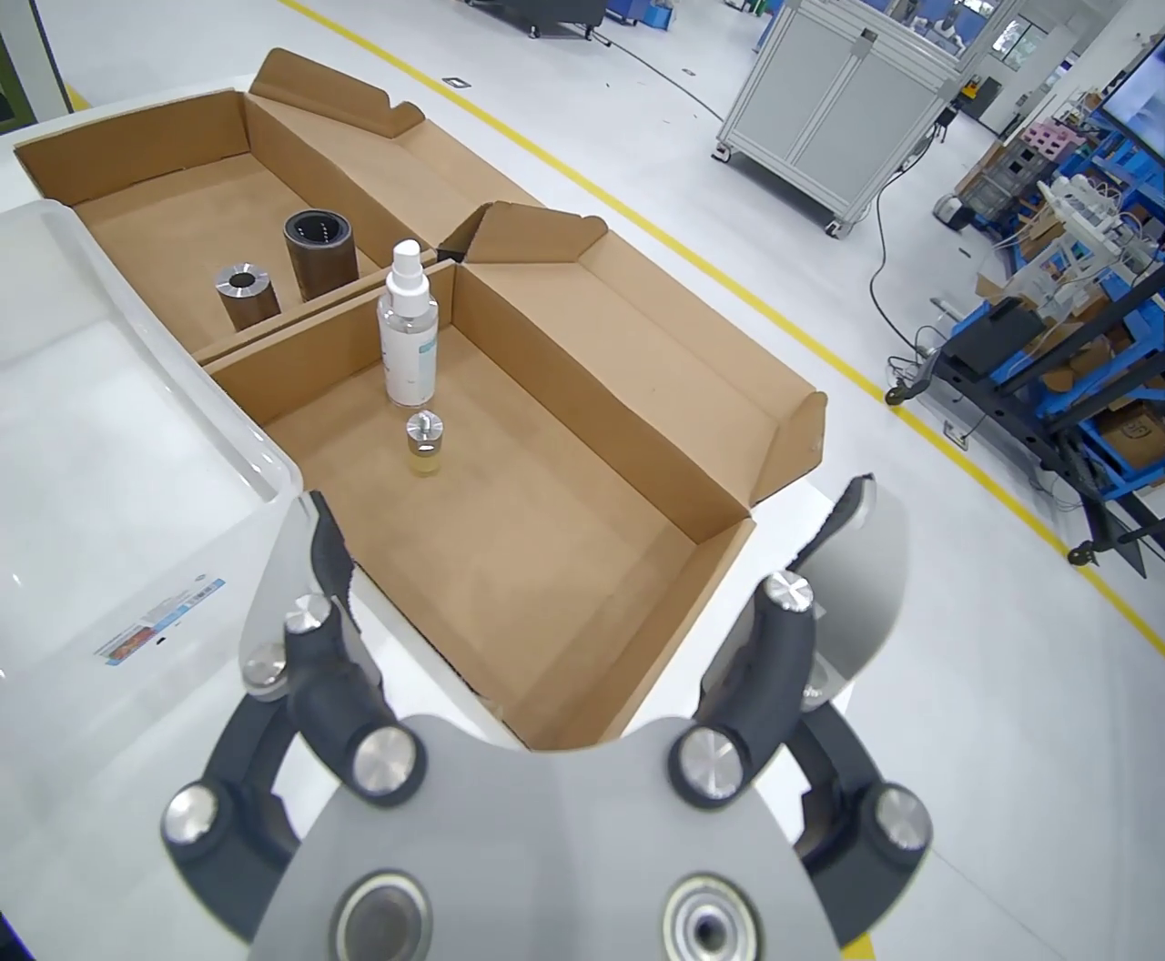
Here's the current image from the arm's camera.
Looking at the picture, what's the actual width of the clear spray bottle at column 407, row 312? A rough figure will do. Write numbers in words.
Thirty-nine millimetres
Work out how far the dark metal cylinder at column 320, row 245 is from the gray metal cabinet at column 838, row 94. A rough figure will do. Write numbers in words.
Two thousand nine hundred ninety-eight millimetres
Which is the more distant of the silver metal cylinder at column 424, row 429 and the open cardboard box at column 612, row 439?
The open cardboard box
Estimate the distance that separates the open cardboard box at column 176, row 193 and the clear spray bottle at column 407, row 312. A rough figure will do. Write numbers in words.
Three hundred sixty-two millimetres
